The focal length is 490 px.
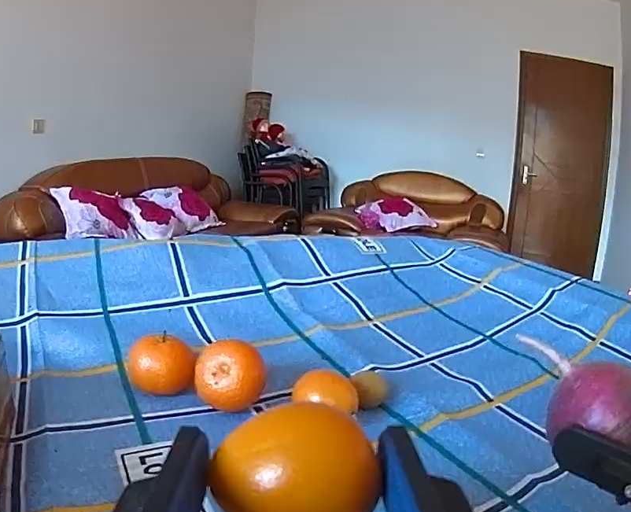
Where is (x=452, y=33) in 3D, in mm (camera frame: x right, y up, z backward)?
(1264, 2087, -4004)

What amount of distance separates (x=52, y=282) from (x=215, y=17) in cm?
426.9

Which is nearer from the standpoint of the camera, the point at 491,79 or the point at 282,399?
the point at 282,399

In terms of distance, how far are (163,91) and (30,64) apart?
4.136 ft

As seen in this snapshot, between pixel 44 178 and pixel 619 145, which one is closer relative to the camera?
pixel 44 178

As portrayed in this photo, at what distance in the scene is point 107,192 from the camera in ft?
9.16

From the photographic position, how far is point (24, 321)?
0.36 meters

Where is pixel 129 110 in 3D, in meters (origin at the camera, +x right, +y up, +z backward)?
(-1.340, 1.101, -3.242)

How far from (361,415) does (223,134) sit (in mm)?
4360

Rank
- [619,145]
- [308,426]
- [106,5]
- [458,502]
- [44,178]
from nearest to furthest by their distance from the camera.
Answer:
1. [458,502]
2. [308,426]
3. [44,178]
4. [106,5]
5. [619,145]

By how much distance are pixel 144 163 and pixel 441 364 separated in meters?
3.19

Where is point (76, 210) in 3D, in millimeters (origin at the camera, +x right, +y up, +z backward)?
(-1240, 268, -2298)

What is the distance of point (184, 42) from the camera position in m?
3.67

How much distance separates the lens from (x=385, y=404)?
1.011ft

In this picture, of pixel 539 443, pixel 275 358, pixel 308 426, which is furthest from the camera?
pixel 275 358

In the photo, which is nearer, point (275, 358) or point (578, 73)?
point (275, 358)

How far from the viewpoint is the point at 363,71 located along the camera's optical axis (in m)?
4.33

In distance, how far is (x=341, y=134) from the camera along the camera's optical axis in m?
4.48

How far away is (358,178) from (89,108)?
98.49 inches

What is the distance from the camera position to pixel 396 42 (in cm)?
417.8

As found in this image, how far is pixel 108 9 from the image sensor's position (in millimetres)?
2871

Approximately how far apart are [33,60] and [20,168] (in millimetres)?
683

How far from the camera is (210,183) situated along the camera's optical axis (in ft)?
12.25
